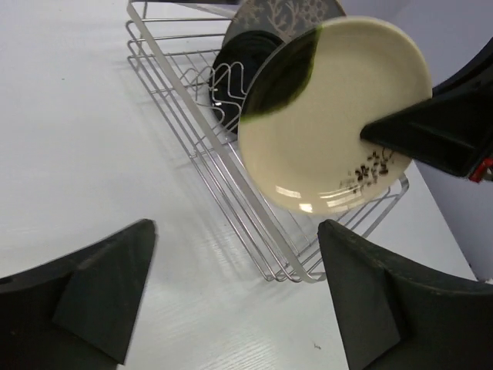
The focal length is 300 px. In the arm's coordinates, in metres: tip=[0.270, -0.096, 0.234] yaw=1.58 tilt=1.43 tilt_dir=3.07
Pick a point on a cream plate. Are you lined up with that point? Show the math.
Cream plate: pixel (331, 116)
Going straight down, the gripper lands at: (140, 297)
Gap right in the picture ≈ 0.085 m
Gap up in the picture ≈ 0.111 m
Picture right, in the arm's axes = (cos(yaw), sin(yaw)) = (cos(1.58), sin(1.58)) = (-0.009, 1.000)
Picture up, in the arm's axes = (-sin(yaw), cos(yaw)) = (-1.000, -0.009)
Move = gap right × picture right + gap up × picture up = 0.085 × (-0.009, 1.000) + 0.111 × (-1.000, -0.009) = (-0.112, 0.084) m
New position = tip + move = (0.270, -0.096) + (-0.112, 0.084) = (0.158, -0.012) m
Distance to move = √((-0.112)² + 0.084²) = 0.140 m
Lined up (within 0.02 m)? 0.140 ≥ 0.02, so no
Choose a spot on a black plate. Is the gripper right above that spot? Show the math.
Black plate: pixel (229, 77)
Going straight down, the gripper lands at: (140, 297)
Gap right in the picture ≈ 0.064 m
Gap up in the picture ≈ 0.307 m
Picture right, in the arm's axes = (cos(yaw), sin(yaw)) = (cos(1.58), sin(1.58)) = (-0.009, 1.000)
Picture up, in the arm's axes = (-sin(yaw), cos(yaw)) = (-1.000, -0.009)
Move = gap right × picture right + gap up × picture up = 0.064 × (-0.009, 1.000) + 0.307 × (-1.000, -0.009) = (-0.308, 0.061) m
New position = tip + move = (0.270, -0.096) + (-0.308, 0.061) = (-0.038, -0.035) m
Distance to move = √((-0.308)² + 0.061²) = 0.314 m
Lined up (within 0.02 m)? 0.314 ≥ 0.02, so no
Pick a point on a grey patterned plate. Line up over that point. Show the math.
Grey patterned plate: pixel (286, 11)
Going straight down, the gripper lands at: (140, 297)
Gap right in the picture ≈ 0.104 m
Gap up in the picture ≈ 0.366 m
Picture right, in the arm's axes = (cos(yaw), sin(yaw)) = (cos(1.58), sin(1.58)) = (-0.009, 1.000)
Picture up, in the arm's axes = (-sin(yaw), cos(yaw)) = (-1.000, -0.009)
Move = gap right × picture right + gap up × picture up = 0.104 × (-0.009, 1.000) + 0.366 × (-1.000, -0.009) = (-0.367, 0.101) m
New position = tip + move = (0.270, -0.096) + (-0.367, 0.101) = (-0.097, 0.005) m
Distance to move = √((-0.367)² + 0.101²) = 0.381 m
Lined up to begin with (within 0.02 m)? 0.381 ≥ 0.02, so no
